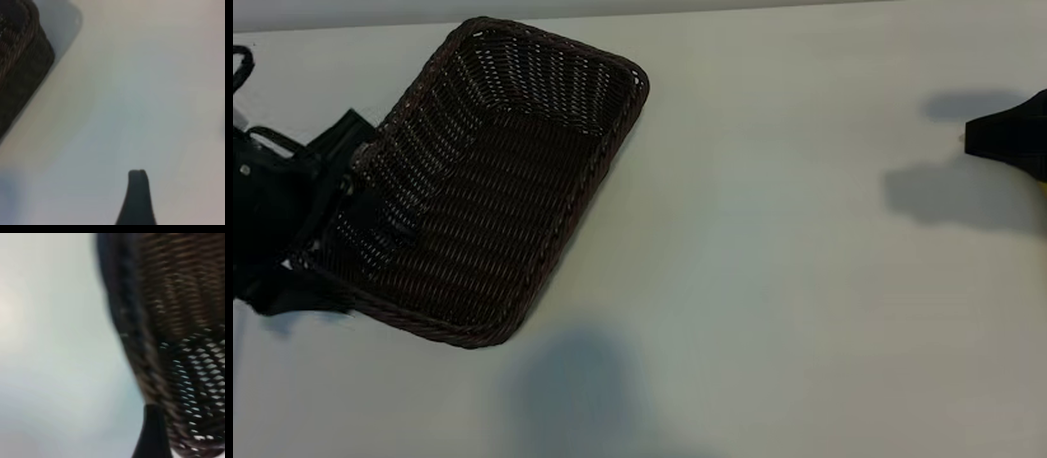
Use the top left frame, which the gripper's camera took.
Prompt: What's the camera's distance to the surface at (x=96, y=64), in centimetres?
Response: 40.0

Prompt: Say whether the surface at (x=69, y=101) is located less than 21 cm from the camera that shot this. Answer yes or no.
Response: No

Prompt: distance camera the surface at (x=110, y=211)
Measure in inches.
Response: 12.3

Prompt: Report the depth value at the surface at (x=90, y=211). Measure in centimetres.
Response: 32.4

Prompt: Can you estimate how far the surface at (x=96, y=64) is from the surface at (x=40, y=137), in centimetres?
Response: 15.4

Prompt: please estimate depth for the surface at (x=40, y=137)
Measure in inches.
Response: 15.7

